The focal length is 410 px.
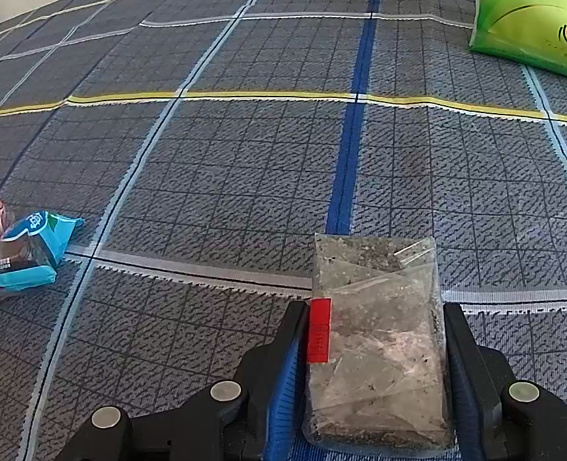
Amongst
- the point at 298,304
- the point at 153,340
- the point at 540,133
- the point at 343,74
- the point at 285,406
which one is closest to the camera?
the point at 285,406

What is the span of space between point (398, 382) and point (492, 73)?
19.6 cm

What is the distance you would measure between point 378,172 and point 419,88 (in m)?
0.067

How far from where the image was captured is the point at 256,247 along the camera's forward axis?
153 mm

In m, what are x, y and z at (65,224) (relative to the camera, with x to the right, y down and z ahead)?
(-0.100, -0.001, 0.166)

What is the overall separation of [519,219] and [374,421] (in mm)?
102

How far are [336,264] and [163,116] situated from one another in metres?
0.151

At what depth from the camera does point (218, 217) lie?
165 mm

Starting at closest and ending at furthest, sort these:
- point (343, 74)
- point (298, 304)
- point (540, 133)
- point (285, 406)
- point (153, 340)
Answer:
point (285, 406) → point (298, 304) → point (153, 340) → point (540, 133) → point (343, 74)

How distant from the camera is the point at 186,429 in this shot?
71 mm

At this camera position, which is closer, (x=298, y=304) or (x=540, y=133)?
(x=298, y=304)

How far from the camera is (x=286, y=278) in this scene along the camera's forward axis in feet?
0.468

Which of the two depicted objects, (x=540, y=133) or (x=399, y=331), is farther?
(x=540, y=133)

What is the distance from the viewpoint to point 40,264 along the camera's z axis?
14.0 centimetres

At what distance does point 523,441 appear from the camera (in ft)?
0.194

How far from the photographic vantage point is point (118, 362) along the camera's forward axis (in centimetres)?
13.2

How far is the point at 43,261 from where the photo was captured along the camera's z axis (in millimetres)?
142

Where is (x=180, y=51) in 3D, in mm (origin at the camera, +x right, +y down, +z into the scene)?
(-79, -125, 266)

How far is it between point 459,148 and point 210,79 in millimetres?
151

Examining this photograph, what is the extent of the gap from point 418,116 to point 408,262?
104 mm

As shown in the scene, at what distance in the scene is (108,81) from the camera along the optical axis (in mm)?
256

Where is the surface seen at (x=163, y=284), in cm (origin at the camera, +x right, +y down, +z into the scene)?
(-4.6, 2.0, 15.0)

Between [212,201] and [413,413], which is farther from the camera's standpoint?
[212,201]
